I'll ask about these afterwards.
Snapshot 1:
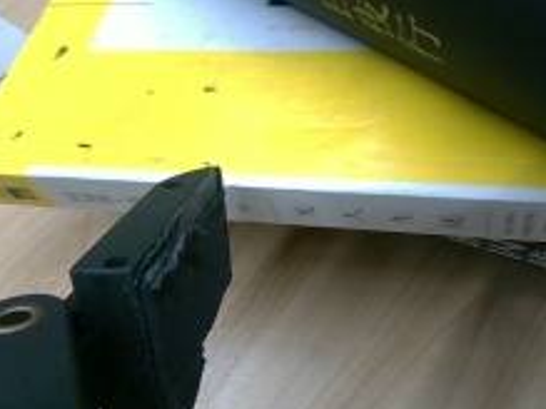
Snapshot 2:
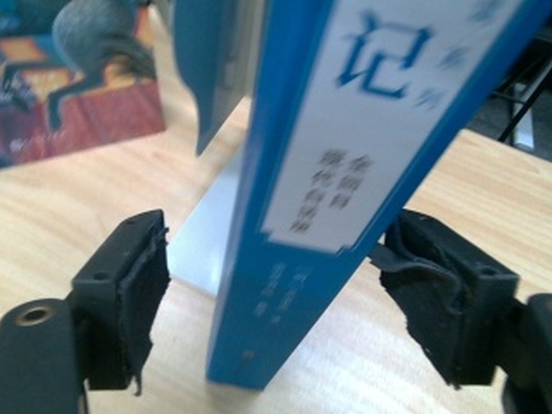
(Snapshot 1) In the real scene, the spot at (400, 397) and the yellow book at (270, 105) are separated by eight centimetres, point to point.
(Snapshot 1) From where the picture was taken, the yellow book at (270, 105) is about thirteen centimetres away.
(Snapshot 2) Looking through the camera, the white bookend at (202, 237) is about twenty-two centimetres away.
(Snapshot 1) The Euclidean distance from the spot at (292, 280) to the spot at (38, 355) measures eleven centimetres.
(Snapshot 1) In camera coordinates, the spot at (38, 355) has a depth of seven centimetres.
